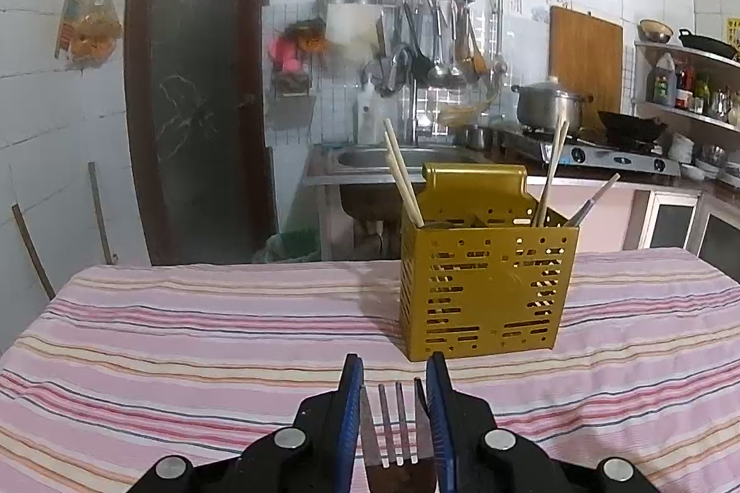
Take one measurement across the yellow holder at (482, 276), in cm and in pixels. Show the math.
Actual span ≈ 18.5 cm
Edge pixels: (488, 354), (490, 165)
Span in pixels = √((490 - 488)² + (354 - 165)²) = 189 px
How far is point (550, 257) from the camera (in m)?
0.328
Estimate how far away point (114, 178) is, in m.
1.411
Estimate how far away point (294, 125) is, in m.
1.461
